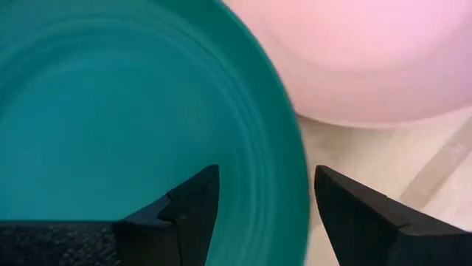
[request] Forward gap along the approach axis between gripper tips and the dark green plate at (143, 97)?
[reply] approx. 4.1 cm
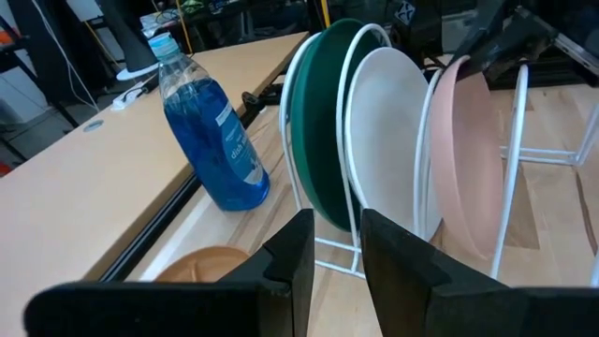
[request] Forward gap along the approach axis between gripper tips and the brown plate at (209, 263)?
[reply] approx. 26.8 cm
